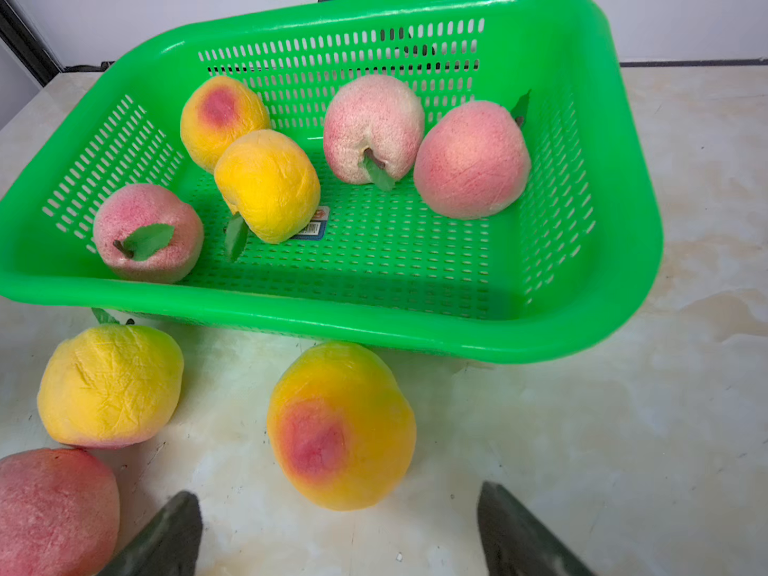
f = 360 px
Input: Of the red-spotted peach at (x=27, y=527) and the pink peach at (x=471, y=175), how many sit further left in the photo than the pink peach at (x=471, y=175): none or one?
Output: one
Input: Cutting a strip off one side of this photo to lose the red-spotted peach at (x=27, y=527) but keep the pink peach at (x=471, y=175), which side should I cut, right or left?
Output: left
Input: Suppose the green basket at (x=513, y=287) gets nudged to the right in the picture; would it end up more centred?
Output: no
